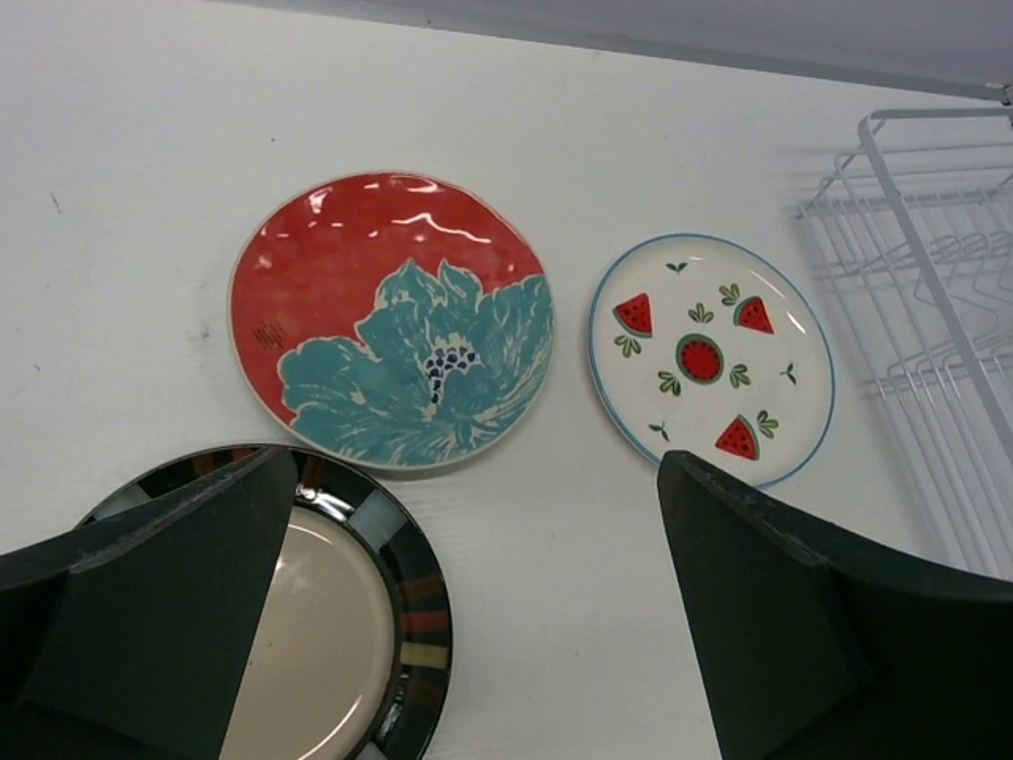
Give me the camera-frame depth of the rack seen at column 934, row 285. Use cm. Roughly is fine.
42
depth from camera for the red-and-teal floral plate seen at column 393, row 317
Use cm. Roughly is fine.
42
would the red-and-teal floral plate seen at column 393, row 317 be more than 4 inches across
Yes
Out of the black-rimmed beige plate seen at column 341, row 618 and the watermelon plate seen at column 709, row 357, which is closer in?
black-rimmed beige plate
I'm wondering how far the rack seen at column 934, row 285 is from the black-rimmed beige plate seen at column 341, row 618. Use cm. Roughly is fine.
45
